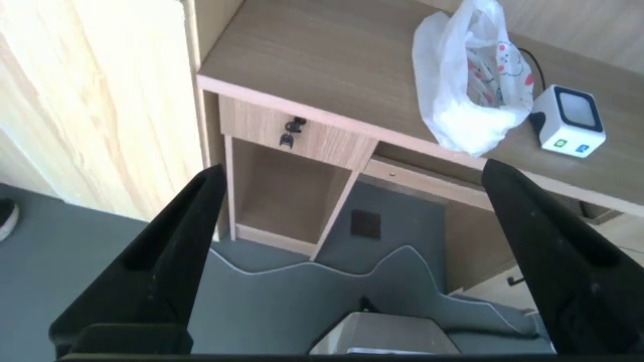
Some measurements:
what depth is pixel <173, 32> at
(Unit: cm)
46.8 centimeters
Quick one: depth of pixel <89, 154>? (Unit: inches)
30.7 inches
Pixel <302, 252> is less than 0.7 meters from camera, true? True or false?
false
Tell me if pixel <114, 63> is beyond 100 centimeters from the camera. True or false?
false
